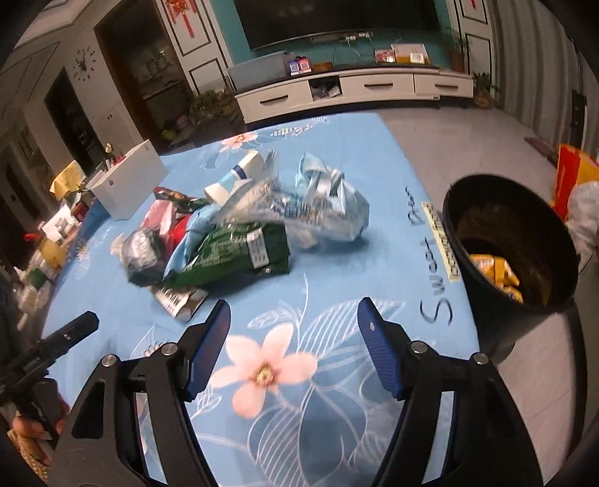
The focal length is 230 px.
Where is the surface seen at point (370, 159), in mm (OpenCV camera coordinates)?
(117, -134, 335)

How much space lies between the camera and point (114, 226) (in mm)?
447

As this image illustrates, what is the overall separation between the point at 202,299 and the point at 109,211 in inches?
17.83

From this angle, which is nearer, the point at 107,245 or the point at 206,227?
the point at 206,227

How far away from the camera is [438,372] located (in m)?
0.056

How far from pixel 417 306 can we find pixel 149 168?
62.3cm

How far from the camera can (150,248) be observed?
204 millimetres

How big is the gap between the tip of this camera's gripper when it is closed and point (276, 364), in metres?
0.081

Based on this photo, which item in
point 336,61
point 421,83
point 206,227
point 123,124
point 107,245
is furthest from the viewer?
point 123,124

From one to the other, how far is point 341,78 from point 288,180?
1.608 m

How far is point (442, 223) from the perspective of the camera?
0.727 ft

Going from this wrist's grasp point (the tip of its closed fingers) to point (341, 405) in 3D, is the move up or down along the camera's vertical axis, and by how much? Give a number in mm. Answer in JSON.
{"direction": "down", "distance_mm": 85}

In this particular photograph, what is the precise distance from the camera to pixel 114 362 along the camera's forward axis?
0.057m

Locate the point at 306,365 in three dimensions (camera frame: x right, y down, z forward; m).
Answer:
(0.008, 0.099, 0.169)

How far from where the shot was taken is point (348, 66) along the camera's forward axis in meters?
1.387

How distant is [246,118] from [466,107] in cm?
202.1

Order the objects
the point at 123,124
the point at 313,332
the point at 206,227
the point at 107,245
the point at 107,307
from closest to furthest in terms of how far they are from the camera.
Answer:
the point at 313,332
the point at 206,227
the point at 107,307
the point at 107,245
the point at 123,124

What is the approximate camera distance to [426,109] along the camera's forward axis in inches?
56.76

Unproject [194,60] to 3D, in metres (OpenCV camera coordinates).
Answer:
(-0.959, -1.714, 1.485)

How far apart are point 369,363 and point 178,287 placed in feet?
0.643

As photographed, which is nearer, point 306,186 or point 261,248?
point 261,248

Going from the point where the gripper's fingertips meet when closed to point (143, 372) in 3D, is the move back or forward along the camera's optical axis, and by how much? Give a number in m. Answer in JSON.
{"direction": "back", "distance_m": 0.069}

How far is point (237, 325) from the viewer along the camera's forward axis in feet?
0.684

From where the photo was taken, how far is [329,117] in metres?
0.493

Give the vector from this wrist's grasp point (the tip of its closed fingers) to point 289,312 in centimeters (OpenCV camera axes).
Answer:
(-0.8, 2.6, 7.6)

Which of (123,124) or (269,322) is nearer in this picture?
(269,322)

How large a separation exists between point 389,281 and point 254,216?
0.137 meters
